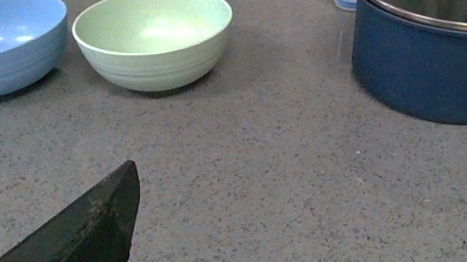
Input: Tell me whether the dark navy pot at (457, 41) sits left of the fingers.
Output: No.
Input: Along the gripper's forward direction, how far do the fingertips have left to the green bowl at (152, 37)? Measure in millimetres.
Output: 341
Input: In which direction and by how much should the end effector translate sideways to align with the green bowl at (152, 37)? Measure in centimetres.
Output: left 13.9
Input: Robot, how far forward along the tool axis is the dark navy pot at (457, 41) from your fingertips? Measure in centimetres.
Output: 21.3
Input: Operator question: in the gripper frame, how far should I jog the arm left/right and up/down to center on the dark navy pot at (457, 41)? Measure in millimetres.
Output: right 111, down 75
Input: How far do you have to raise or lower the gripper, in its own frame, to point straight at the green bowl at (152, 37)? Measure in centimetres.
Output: down 13.5
